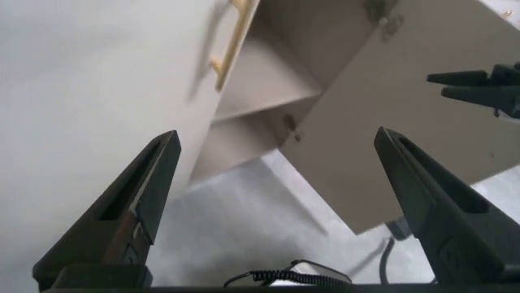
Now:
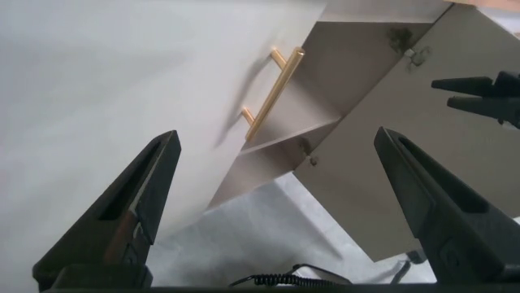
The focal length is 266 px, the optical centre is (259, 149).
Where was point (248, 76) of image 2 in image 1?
[211, 22]
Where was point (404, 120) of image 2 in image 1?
[380, 90]
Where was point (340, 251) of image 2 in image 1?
[325, 227]
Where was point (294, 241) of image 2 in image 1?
[280, 216]
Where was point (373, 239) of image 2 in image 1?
[355, 212]
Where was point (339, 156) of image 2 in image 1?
[321, 130]
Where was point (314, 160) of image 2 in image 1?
[299, 136]
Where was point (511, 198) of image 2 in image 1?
[479, 161]
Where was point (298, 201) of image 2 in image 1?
[285, 179]
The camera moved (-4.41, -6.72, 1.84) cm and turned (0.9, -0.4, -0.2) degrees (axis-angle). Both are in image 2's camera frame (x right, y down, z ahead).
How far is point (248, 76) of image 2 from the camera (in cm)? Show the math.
In image 1: (211, 22)
Lens distortion: small
Corrected for the turn = (211, 22) rotated by (-0.9, 0.4, 0.2) degrees = (214, 27)
Shift in y = 27 - 76 = -49 px
Pixels from centre = 27 - 149 = -122 px
Depth = (focal length * move down - pixels from centre * move ahead) / shift = (266 * (-6.72) - (-122) * 1.84) / (-49) = (-1787.52 - (-224.48)) / (-49) = -1563.04 / (-49) = 31.9 cm
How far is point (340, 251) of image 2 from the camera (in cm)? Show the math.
In image 1: (325, 227)
Lens distortion: small
Corrected for the turn = (325, 227) rotated by (-0.9, 0.4, 0.2) degrees = (327, 232)
Shift in y = 232 - 251 = -19 px
Pixels from centre = 232 - 149 = 83 px
Depth = (focal length * move down - pixels from centre * move ahead) / shift = (266 * (-6.72) - 83 * 1.84) / (-19) = (-1787.52 - 152.72) / (-19) = -1940.24 / (-19) = 102.1 cm
